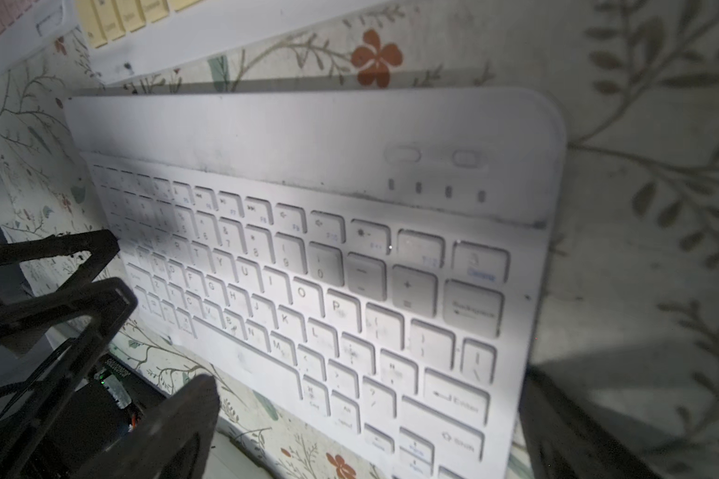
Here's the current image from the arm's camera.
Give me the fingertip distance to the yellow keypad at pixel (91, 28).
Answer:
18.7 cm
